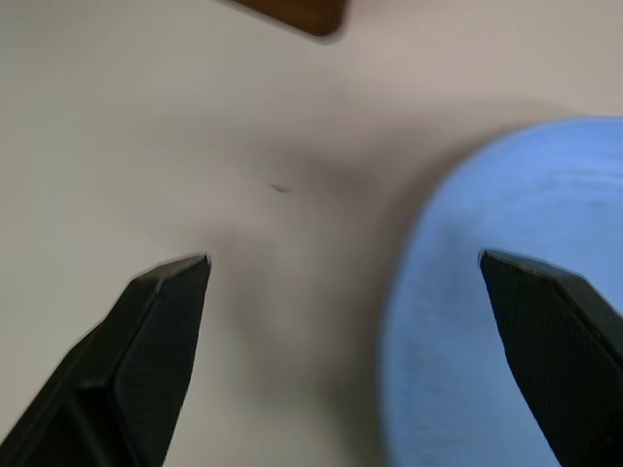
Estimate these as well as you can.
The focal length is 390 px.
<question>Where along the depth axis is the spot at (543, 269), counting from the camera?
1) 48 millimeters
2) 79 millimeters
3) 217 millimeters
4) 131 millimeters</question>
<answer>2</answer>
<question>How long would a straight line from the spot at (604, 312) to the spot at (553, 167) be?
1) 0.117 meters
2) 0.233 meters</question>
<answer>1</answer>
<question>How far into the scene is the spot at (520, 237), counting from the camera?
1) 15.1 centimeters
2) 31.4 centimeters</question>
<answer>1</answer>
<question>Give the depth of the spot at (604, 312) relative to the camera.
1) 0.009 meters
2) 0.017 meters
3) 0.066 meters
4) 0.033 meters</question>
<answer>3</answer>
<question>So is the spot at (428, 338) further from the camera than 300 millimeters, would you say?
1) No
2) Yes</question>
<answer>1</answer>
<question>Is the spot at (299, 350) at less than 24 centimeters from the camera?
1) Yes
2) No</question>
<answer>1</answer>
